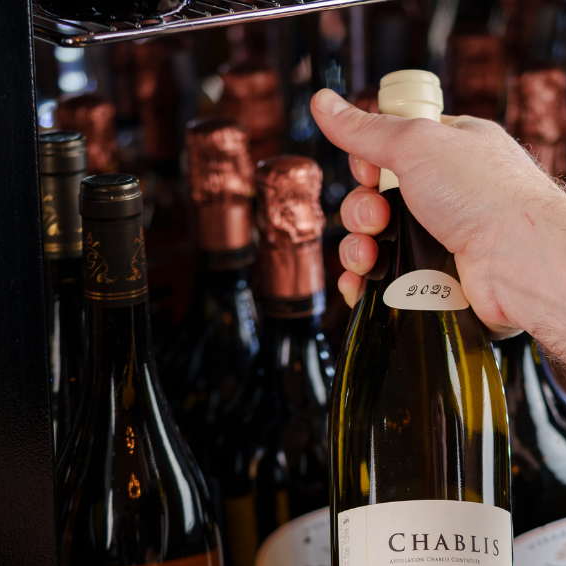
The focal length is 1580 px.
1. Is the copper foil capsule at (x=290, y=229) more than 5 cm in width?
no
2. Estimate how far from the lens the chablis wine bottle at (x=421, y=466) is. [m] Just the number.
0.761
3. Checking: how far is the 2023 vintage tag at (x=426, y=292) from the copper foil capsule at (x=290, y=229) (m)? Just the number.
0.099
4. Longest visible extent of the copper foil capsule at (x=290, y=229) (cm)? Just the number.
7.5
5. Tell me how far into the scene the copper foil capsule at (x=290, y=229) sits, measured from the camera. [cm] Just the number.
82.6
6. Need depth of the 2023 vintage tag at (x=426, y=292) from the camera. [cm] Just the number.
76.7
